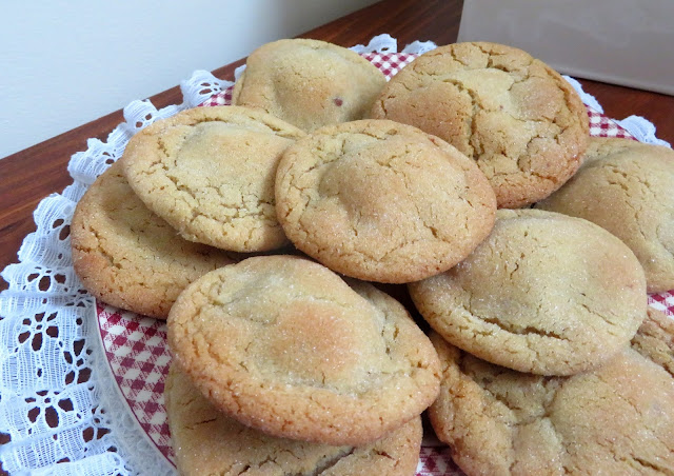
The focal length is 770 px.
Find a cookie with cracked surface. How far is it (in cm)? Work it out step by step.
Pixel: (302, 351)
Edges: (172, 313), (435, 391)
Span in pixels = sqrt((435 - 172)^2 + (391 - 313)^2) = 274 px
Physical span ≈ 8.3 cm
Distance from the camera = focal length * physical span / span in pixels = 770 * 8.3 / 274 = 23.3 cm
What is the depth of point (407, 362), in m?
0.242
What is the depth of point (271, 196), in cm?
27.9
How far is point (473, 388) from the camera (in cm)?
25.3
